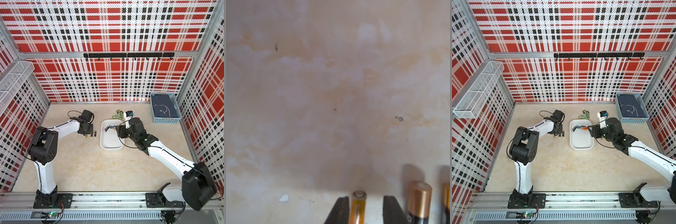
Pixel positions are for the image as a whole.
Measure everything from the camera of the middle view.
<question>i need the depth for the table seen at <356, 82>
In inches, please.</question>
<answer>4.5 inches</answer>
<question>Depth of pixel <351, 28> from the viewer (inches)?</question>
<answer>4.5 inches</answer>
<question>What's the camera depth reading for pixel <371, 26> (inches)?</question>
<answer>4.4 inches</answer>
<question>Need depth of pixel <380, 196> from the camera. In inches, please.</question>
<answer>4.4 inches</answer>
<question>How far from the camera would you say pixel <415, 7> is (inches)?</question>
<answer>4.2 inches</answer>
